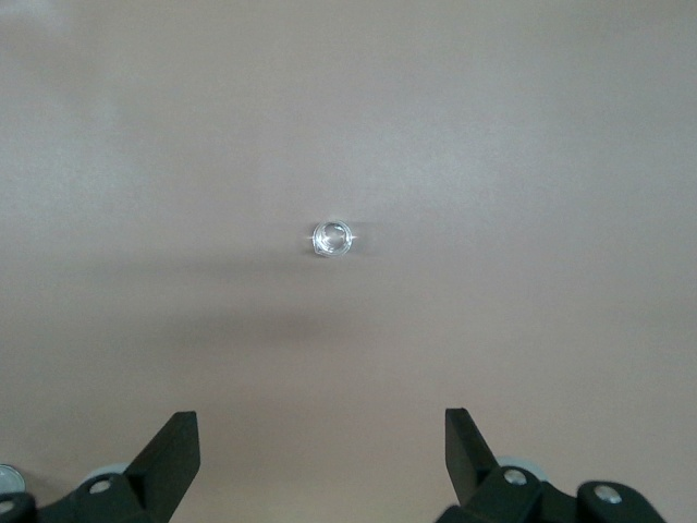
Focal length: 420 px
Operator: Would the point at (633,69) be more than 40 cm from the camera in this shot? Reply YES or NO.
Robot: YES
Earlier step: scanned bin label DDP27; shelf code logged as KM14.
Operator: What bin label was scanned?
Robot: The scanned bin label was DDP27.
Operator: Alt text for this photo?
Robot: A small clear round object sits on a plain, pale surface beyond two black gripper fingers.
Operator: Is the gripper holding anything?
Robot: No, there is nothing between its fingers.
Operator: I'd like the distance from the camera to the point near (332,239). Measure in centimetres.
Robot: 60.7 cm
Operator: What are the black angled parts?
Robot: Gripper fingers
